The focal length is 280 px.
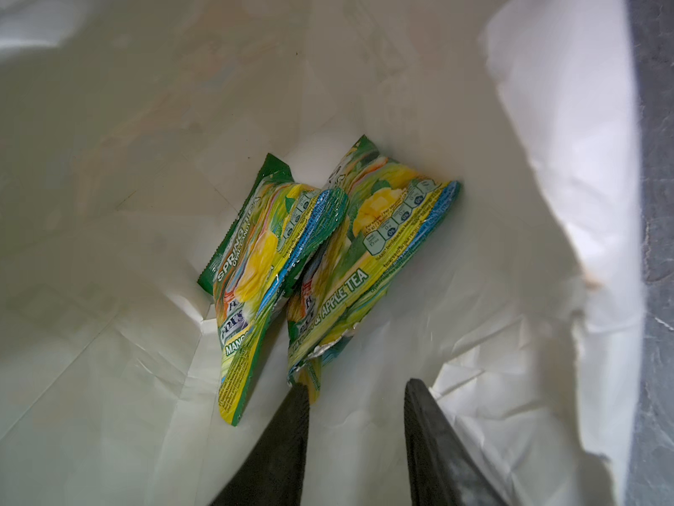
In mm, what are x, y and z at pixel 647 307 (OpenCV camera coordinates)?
(162, 27, 137)

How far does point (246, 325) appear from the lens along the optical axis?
181 mm

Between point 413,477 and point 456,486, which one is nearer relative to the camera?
point 456,486

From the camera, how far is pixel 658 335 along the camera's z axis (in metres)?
0.131

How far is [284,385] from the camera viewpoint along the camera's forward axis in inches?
6.92

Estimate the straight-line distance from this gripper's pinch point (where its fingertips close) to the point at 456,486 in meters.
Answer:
0.043

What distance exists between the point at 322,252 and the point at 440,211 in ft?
0.250

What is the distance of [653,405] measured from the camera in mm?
124

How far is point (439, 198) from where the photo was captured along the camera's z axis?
13.1 centimetres

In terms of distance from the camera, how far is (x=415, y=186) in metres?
0.143

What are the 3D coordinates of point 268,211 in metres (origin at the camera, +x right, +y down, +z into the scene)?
(-0.046, -0.027, 0.197)

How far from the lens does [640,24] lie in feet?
0.667

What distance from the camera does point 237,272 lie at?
204mm

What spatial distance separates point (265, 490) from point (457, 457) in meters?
0.041

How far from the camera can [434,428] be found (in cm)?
7.2

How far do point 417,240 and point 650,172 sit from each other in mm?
164

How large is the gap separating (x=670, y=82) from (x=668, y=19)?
2.61 inches

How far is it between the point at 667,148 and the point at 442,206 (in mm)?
167

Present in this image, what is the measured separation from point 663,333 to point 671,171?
0.316 ft

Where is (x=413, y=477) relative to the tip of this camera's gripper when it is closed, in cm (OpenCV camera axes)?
(1.7, 1.5, -1.1)

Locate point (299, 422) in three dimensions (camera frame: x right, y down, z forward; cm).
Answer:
(-1.1, 4.7, 8.7)
